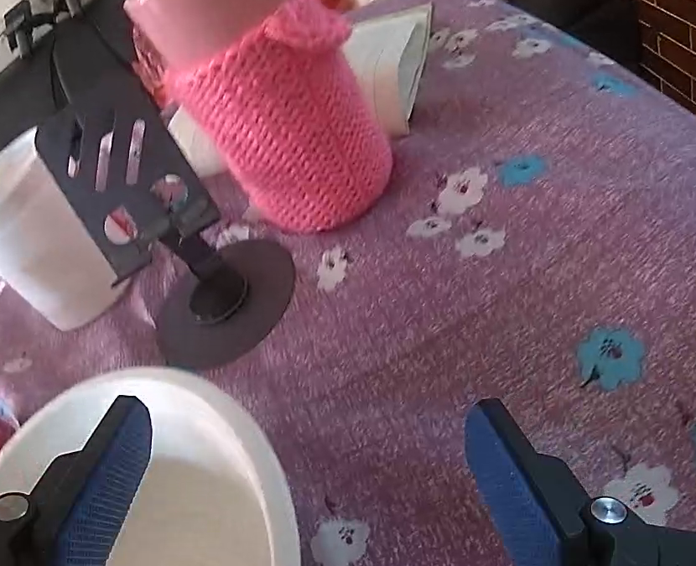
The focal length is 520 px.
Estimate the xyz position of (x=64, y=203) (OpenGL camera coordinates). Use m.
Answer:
(-0.159, 0.044, -0.256)

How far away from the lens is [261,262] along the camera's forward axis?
0.874 feet

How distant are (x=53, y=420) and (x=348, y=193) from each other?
0.17 meters

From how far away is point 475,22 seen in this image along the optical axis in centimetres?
32.9

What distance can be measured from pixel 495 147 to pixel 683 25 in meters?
0.75

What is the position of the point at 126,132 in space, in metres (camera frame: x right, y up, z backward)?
(-0.095, 0.064, -0.200)

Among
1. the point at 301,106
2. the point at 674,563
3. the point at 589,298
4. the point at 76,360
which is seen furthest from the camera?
the point at 76,360

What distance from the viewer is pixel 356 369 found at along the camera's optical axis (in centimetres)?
19.9

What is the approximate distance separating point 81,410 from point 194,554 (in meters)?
0.07

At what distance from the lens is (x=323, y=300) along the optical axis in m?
0.23

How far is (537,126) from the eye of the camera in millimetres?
233

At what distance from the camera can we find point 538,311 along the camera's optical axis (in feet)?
0.59

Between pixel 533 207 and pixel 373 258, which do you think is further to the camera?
pixel 373 258

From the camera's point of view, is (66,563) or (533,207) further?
(533,207)

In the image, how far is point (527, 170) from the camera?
0.719ft

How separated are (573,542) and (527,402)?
98mm

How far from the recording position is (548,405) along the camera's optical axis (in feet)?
0.52

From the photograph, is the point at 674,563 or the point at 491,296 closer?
the point at 674,563

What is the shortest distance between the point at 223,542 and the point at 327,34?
0.20 metres

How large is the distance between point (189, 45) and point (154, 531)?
19.5 cm

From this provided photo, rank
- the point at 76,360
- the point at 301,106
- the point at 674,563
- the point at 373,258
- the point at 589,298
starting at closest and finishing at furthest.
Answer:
the point at 674,563
the point at 589,298
the point at 301,106
the point at 373,258
the point at 76,360

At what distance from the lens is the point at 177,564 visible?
0.17 m

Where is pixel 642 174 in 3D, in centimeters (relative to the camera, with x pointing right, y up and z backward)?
(12.6, 4.4, -19.0)
